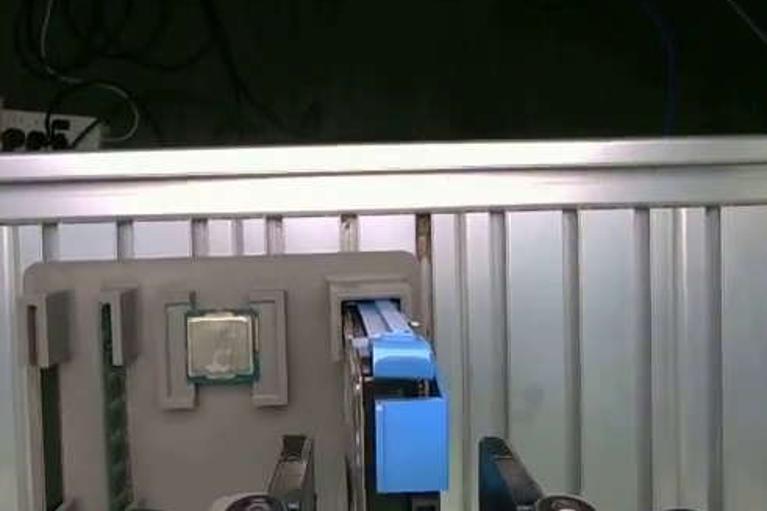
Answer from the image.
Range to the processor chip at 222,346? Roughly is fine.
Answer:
~31 cm.
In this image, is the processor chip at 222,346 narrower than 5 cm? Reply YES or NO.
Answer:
YES.
